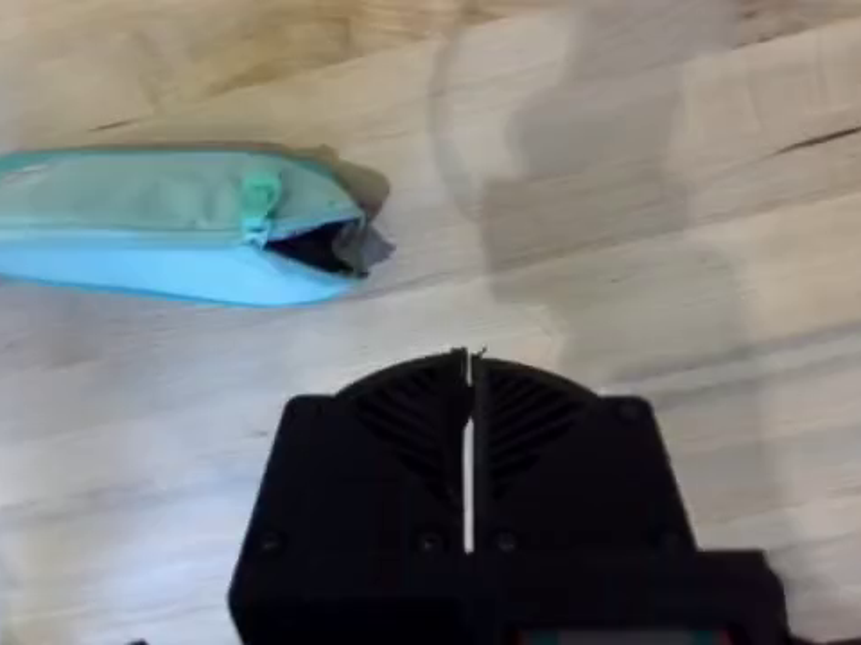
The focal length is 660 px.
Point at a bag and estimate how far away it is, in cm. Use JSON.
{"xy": [113, 226], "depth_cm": 30.8}
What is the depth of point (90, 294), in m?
0.417
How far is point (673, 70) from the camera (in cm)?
36.1
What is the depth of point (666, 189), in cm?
38.0
